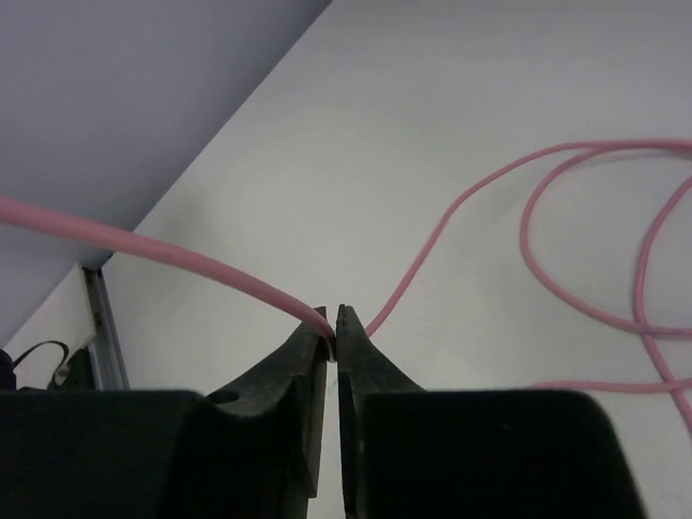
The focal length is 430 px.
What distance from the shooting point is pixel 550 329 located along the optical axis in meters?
0.246

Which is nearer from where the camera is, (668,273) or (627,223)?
(668,273)

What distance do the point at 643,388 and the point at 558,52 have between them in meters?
0.260

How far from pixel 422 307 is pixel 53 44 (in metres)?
0.552

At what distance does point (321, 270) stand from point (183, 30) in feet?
1.416

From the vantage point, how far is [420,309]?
29.9 centimetres

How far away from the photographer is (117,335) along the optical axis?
1.687 feet

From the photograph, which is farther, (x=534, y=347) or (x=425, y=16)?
(x=425, y=16)

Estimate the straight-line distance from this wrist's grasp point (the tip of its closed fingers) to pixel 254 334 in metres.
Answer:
0.248

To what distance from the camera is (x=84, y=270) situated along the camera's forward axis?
0.657 metres

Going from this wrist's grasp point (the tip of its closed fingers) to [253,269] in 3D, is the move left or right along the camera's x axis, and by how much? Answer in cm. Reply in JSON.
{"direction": "left", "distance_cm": 8.8}

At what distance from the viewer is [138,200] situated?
2.168 feet

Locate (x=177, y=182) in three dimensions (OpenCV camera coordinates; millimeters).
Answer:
(-244, -115, 611)

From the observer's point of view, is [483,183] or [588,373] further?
[483,183]

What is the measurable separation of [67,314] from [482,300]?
58.4 centimetres

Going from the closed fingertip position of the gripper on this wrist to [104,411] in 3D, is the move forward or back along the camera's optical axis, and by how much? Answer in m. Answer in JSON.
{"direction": "back", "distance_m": 0.116}

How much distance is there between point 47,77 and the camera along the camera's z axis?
1.734ft

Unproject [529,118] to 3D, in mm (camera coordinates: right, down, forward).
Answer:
(136, -109, 320)

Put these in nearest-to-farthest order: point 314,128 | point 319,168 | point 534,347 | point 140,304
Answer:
1. point 534,347
2. point 319,168
3. point 314,128
4. point 140,304

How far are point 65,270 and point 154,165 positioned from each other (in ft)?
0.714

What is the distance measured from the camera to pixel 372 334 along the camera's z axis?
31.2 centimetres

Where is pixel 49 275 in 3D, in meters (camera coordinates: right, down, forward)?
(-0.462, 0.019, 0.653)

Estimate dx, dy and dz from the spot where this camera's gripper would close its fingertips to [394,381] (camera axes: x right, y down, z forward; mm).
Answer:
(14, 4, -66)

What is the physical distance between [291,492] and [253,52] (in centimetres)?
68.0

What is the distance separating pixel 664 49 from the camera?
284 mm

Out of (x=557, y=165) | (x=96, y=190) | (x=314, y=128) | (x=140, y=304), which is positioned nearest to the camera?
(x=557, y=165)

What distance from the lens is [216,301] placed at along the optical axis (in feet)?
1.421
